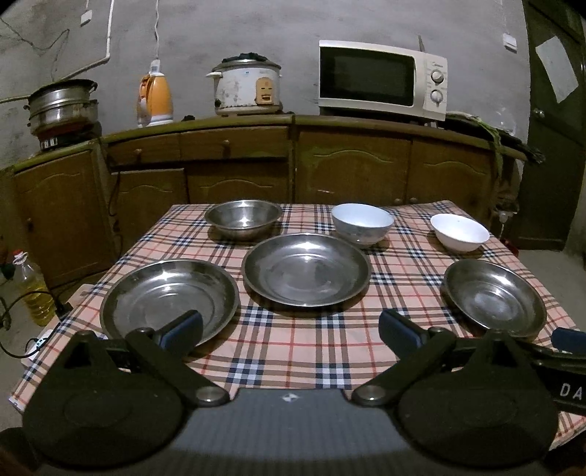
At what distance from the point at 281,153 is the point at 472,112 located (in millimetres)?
1078

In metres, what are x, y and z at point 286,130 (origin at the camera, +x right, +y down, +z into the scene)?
(-0.017, -0.364, 0.777)

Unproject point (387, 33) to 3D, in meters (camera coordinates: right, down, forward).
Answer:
(0.462, -1.045, 0.949)

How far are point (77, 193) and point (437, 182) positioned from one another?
1.355 m

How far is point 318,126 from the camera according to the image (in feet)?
2.553

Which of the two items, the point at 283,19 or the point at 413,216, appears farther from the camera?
the point at 283,19

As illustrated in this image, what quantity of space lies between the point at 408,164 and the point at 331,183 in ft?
0.878

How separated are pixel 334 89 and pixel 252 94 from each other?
302mm

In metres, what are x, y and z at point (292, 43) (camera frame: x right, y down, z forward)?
(0.002, -0.988, 1.031)

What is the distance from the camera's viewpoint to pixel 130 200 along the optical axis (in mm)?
944

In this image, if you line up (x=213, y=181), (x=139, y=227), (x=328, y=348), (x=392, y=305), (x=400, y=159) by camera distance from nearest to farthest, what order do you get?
(x=328, y=348) < (x=392, y=305) < (x=400, y=159) < (x=213, y=181) < (x=139, y=227)

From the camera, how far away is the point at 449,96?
3.425 ft

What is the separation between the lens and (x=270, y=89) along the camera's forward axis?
90.3cm

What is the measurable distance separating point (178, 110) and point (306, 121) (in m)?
0.852

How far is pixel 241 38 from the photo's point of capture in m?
1.028

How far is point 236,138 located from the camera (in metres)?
0.798

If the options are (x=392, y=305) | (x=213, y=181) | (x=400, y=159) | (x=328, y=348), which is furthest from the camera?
(x=213, y=181)

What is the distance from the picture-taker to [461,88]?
1010 millimetres

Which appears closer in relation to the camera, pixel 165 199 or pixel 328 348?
pixel 328 348

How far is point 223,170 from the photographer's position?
87.4cm

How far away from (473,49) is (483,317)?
143.1 centimetres

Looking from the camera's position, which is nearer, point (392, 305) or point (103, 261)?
point (392, 305)

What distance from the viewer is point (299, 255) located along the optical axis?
19.99 inches
